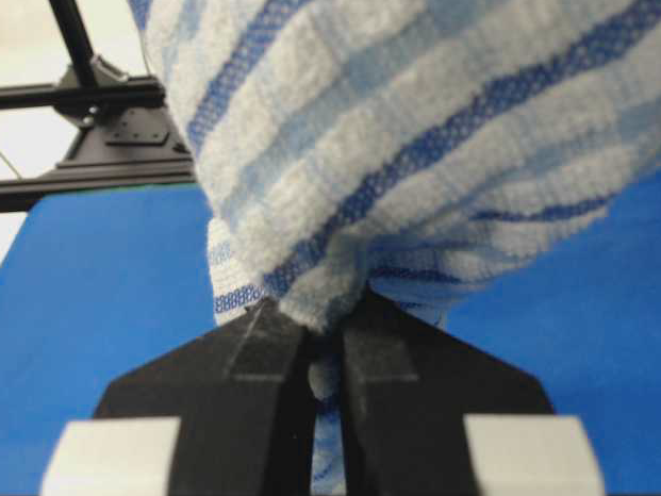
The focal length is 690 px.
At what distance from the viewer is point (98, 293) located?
0.500m

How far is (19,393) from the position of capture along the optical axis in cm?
43.8

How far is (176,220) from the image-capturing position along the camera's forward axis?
0.552 m

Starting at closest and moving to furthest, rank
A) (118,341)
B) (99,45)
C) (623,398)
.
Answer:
(623,398)
(118,341)
(99,45)

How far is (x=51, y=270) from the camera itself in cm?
52.2

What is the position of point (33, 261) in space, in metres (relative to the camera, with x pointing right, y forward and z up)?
(-0.229, 0.532, -0.010)

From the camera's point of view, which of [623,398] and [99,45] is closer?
[623,398]

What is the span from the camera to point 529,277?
0.472m

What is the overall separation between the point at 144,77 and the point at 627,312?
519 millimetres

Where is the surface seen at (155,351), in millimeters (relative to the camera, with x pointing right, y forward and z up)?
(-115, 454, -68)

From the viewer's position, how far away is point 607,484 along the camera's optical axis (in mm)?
358

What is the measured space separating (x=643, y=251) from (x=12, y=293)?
0.453m

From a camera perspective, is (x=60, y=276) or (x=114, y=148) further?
(x=114, y=148)

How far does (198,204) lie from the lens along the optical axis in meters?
0.564

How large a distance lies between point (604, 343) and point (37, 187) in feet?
1.531

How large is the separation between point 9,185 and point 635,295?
20.03 inches

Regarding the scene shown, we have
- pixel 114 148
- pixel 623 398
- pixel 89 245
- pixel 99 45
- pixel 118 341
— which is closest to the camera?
pixel 623 398

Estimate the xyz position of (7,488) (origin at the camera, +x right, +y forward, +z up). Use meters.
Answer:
(-0.183, 0.389, -0.136)

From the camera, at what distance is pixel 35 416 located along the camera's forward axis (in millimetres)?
424

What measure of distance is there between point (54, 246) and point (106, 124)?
18.6 cm

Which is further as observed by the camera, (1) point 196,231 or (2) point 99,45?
(2) point 99,45

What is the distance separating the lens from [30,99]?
720 mm

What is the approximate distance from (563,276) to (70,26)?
50.8cm
